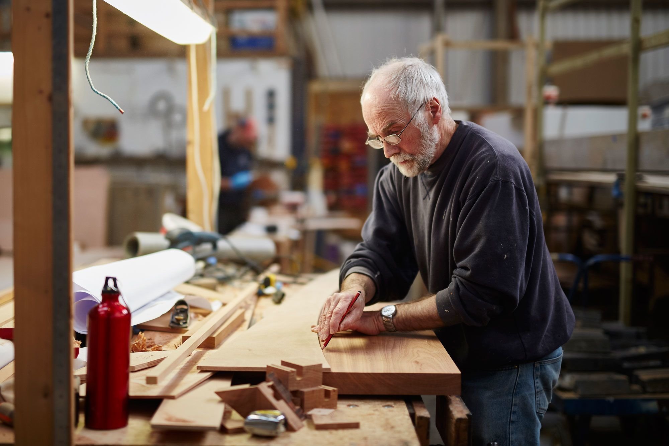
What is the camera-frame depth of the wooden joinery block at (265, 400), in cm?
131.1
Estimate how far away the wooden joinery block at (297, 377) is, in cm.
135.7
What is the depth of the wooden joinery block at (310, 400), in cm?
134.2
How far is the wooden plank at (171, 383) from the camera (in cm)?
139.5
